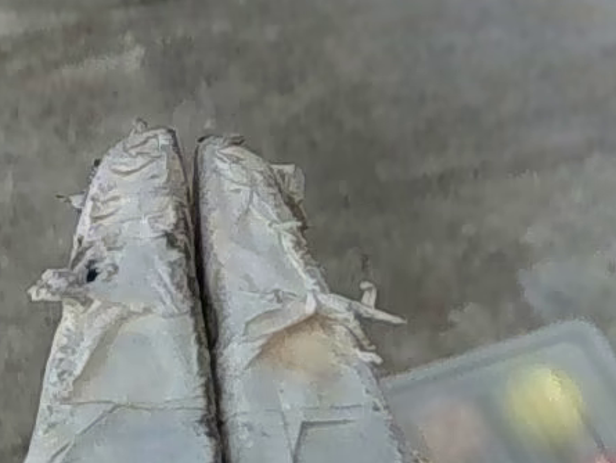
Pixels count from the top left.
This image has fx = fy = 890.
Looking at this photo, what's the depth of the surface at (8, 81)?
~95.9 centimetres

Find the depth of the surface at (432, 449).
~72.4 centimetres

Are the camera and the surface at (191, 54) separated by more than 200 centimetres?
nope

